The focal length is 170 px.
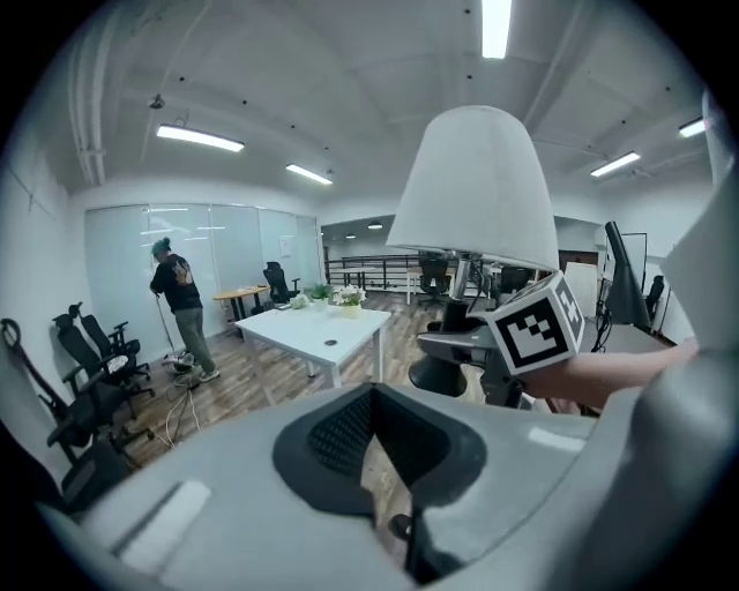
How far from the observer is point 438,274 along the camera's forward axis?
307.6 centimetres

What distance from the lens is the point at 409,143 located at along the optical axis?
3.032 metres

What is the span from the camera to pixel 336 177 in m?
4.295

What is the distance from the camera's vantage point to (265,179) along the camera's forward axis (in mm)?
3177

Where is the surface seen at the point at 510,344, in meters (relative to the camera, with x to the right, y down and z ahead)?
(0.125, 0.042, 0.129)

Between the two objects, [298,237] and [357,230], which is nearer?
[298,237]

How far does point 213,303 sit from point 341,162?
14.207 feet

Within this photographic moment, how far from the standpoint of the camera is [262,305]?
352.6 centimetres

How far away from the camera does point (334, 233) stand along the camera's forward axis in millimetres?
5738

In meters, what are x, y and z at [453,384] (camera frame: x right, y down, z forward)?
(0.111, 0.120, 0.209)

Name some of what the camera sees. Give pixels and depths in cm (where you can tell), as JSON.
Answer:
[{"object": "white table", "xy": [316, 330], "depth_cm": 89.7}, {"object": "lamp", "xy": [478, 189]}]

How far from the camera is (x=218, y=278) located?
2.593 meters

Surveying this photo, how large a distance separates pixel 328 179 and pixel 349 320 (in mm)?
3717

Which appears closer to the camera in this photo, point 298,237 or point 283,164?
point 283,164

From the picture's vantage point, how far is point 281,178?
355.5cm

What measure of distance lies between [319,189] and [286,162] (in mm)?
1506

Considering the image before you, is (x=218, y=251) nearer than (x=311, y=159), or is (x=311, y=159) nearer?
(x=218, y=251)

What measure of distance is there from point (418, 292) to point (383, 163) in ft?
11.242
